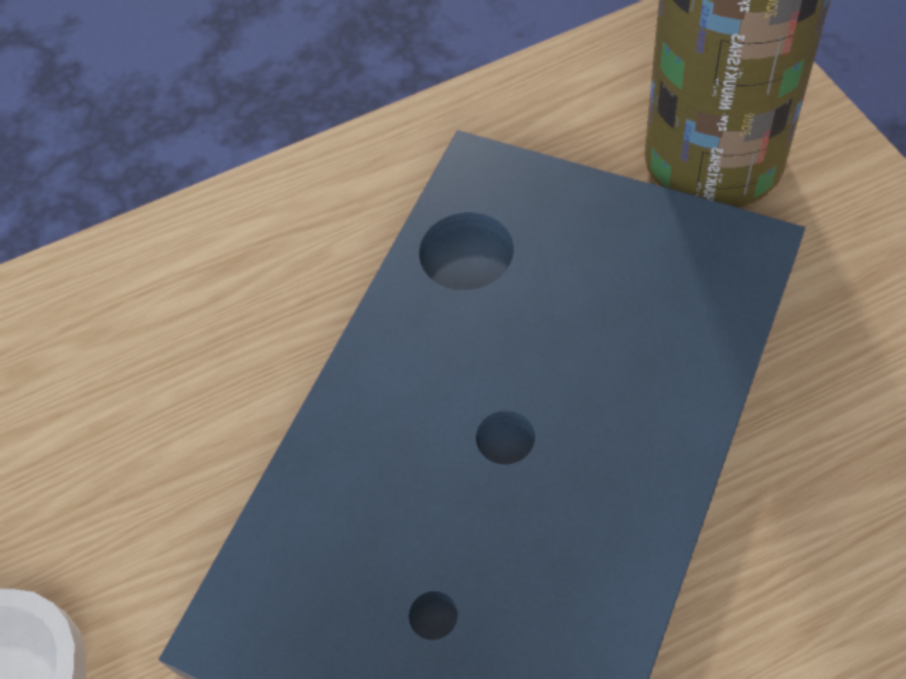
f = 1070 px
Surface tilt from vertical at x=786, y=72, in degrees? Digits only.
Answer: 0
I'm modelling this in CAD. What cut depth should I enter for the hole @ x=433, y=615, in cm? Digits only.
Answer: 0.8
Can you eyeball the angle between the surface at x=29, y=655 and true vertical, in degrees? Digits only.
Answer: 90
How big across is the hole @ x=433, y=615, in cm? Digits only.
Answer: 1.5
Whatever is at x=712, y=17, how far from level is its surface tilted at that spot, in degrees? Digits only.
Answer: 90
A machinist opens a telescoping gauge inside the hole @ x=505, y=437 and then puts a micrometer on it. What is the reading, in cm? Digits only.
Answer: 1.9
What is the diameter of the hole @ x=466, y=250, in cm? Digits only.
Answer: 3.4
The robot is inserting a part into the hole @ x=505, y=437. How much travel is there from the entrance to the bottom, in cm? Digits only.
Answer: 1.0
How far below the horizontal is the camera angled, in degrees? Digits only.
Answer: 59
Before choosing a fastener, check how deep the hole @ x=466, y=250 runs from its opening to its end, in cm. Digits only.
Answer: 0.9
